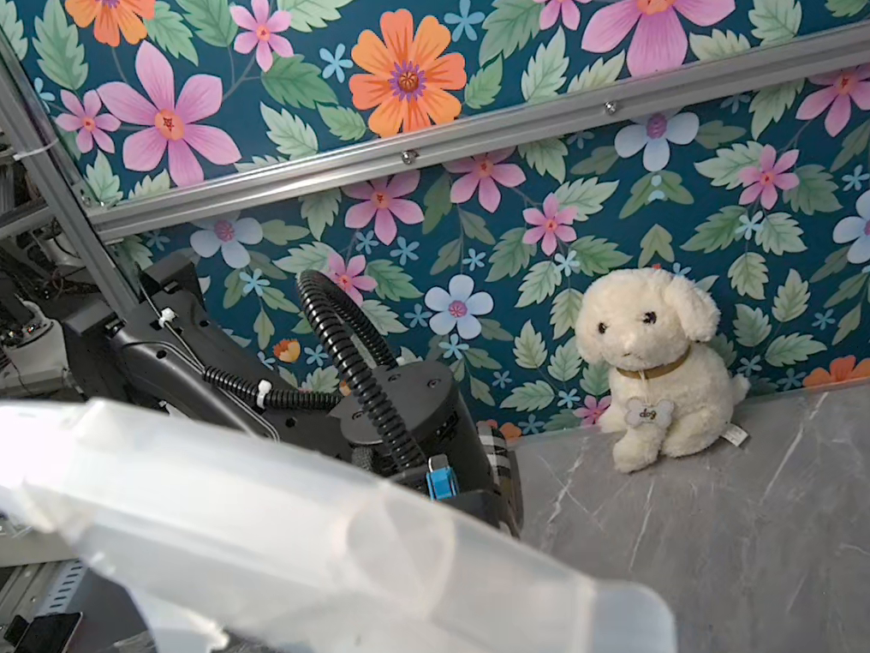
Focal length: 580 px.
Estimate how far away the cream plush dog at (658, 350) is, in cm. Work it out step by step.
Physical span ~ 21.6 cm
Edges: (634, 269), (689, 453)
Span in the image = sqrt((689 - 634)**2 + (453 - 269)**2) = 192 px
Distance from the camera = focal length * physical span / span in the image = 580 * 21.6 / 192 = 65.2 cm
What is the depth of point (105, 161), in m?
0.629
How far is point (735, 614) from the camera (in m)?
0.564
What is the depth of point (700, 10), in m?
0.547
